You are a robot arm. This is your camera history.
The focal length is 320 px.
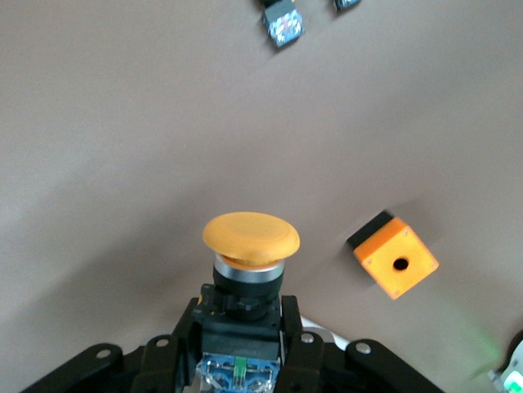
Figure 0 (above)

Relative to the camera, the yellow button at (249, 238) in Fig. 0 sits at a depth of 0.12 meters.
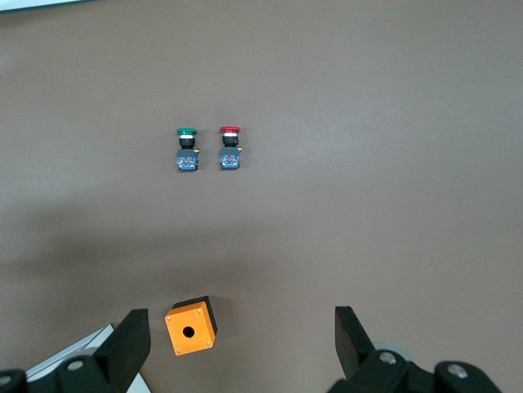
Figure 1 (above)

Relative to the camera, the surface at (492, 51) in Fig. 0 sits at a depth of 0.39 meters.
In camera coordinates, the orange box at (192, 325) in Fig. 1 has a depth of 0.58 meters.
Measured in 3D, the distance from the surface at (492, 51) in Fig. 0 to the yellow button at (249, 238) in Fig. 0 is 0.44 meters.
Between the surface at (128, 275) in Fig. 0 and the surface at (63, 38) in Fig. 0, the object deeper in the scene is the surface at (128, 275) in Fig. 0.
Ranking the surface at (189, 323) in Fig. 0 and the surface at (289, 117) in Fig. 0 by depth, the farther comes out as the surface at (289, 117) in Fig. 0.
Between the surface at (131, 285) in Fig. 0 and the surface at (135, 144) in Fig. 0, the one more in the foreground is the surface at (135, 144) in Fig. 0.
